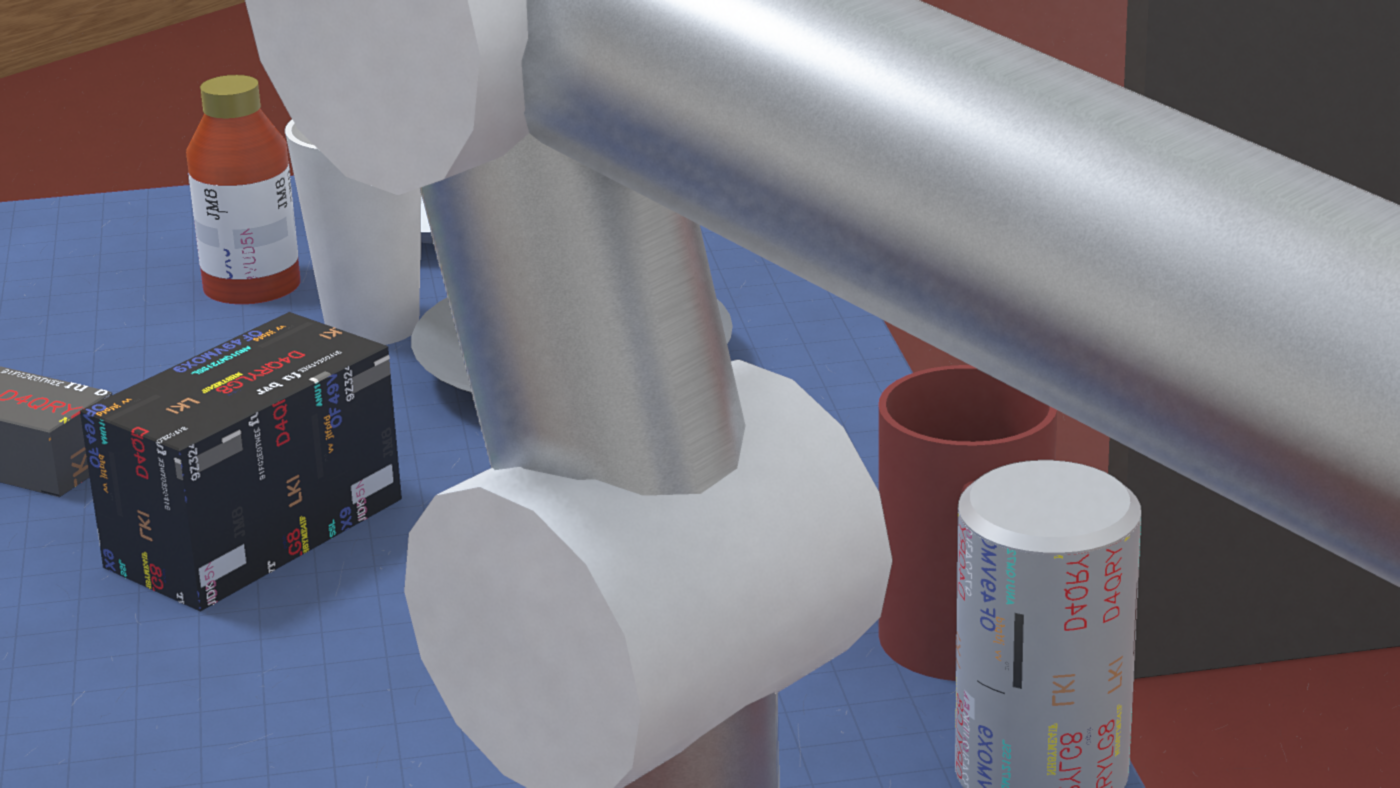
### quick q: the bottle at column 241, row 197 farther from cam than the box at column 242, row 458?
Yep.

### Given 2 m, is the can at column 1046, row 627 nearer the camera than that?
Yep.

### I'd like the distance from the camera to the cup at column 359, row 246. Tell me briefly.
Around 1.38 m.

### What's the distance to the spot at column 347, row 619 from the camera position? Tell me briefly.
1.17 m, roughly.

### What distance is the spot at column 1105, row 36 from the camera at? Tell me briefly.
Estimated at 4.34 m.

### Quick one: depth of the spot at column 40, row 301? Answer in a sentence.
The camera is 1.47 m from the spot at column 40, row 301.

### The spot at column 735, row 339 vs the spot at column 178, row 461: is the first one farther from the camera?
Yep.

